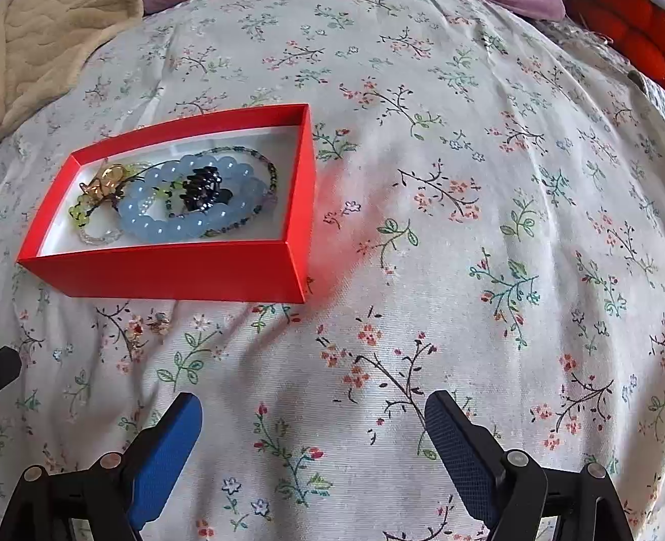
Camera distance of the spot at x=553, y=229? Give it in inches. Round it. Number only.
7
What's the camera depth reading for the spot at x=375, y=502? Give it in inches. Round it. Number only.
4
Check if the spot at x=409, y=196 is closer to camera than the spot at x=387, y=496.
nope
